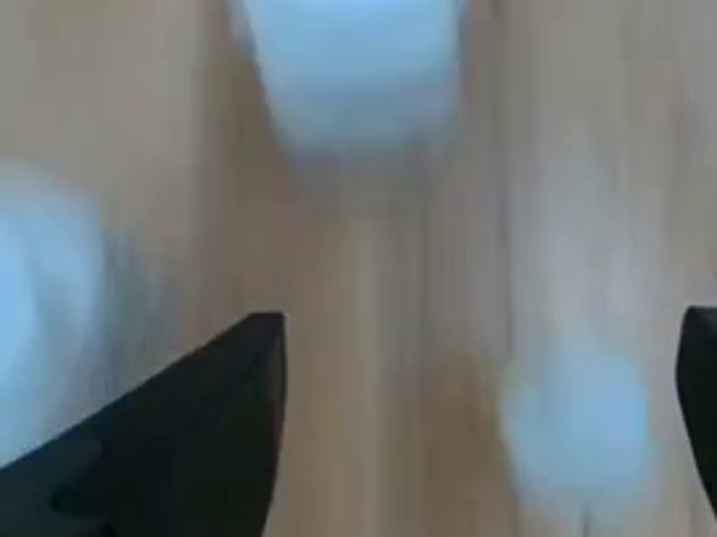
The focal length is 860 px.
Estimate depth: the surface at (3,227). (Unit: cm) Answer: 13.1
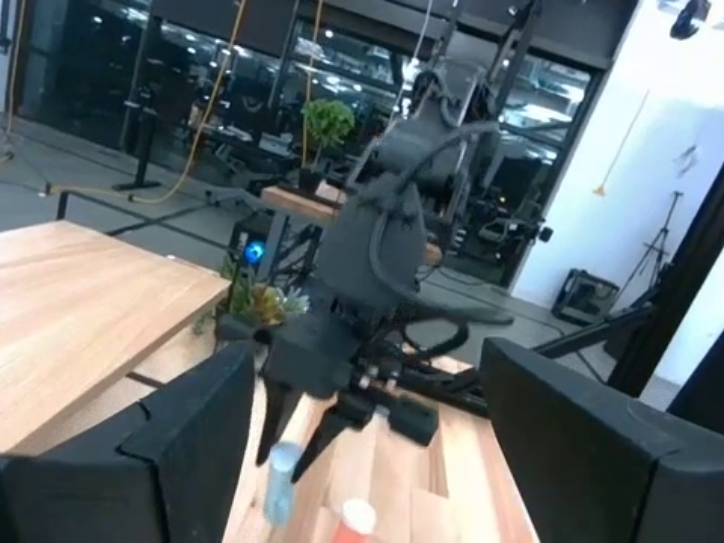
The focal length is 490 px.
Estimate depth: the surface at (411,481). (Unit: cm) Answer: 53.1
